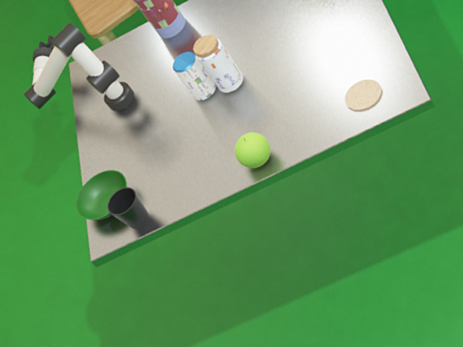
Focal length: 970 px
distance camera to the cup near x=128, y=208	2.3 metres
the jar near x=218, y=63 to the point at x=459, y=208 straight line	0.9 metres
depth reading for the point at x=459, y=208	2.8 metres
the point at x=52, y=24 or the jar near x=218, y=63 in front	the jar near x=218, y=63
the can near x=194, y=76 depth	2.4 metres
